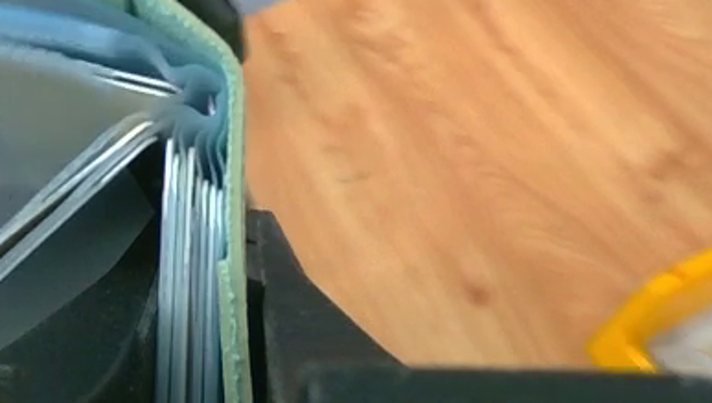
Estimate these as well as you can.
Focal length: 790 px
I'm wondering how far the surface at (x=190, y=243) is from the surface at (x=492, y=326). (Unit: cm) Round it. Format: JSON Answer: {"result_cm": 48}
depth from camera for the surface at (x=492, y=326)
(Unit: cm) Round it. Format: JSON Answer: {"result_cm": 56}
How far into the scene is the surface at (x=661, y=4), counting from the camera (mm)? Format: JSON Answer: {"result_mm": 670}
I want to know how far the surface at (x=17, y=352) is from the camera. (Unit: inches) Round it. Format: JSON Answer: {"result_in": 3}
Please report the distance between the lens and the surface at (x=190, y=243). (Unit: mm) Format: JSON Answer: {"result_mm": 100}
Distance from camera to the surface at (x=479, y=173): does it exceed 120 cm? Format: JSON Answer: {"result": false}
